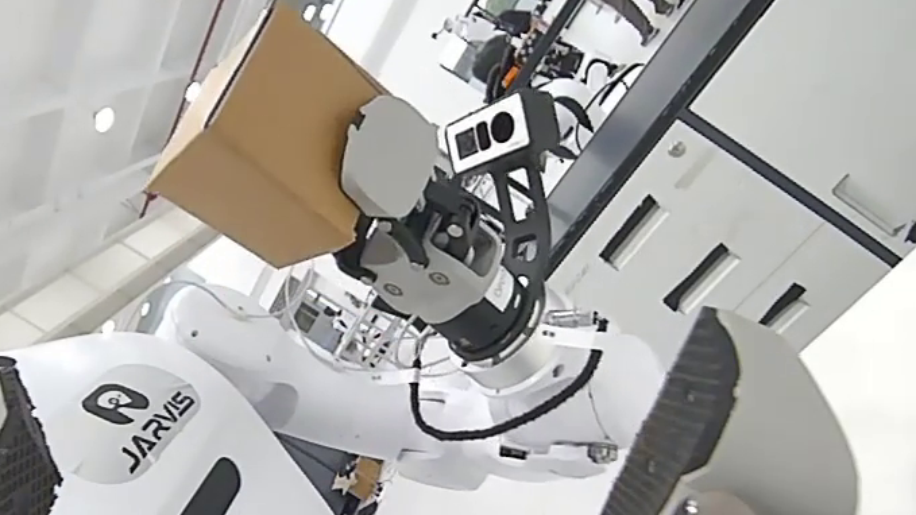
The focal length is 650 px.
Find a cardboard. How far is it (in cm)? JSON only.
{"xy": [251, 162], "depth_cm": 27.0}
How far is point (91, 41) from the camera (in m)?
5.28
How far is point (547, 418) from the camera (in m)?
0.40
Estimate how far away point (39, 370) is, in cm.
38.5
